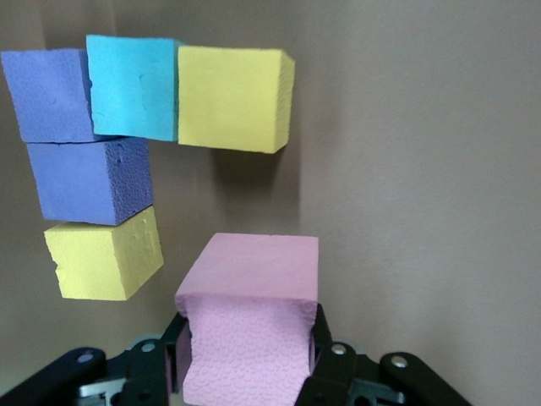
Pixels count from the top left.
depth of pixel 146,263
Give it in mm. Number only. 282
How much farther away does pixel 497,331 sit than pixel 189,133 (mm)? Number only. 66
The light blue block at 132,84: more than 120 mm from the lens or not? yes
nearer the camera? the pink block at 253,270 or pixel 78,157 pink block at 253,270
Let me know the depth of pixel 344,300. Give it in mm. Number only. 289
